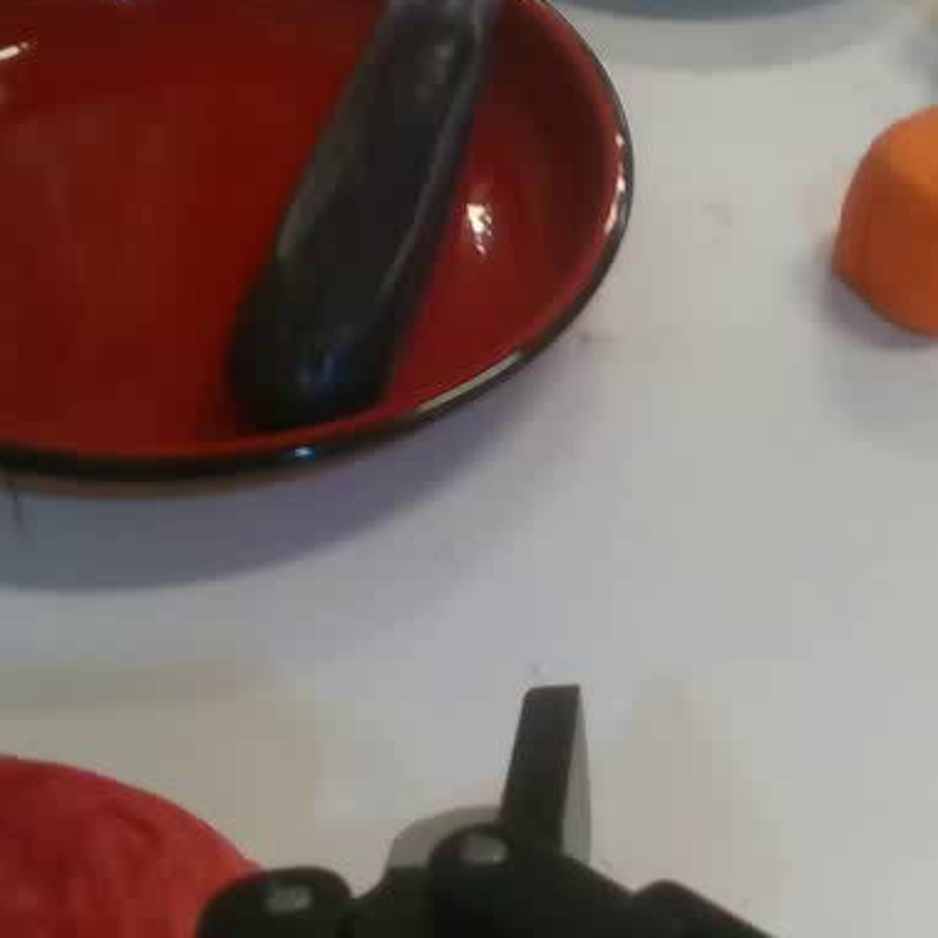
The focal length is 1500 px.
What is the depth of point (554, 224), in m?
0.445
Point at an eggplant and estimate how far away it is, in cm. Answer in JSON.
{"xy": [331, 301], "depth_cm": 37.5}
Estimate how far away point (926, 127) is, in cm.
44.0
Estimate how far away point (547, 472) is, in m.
0.400
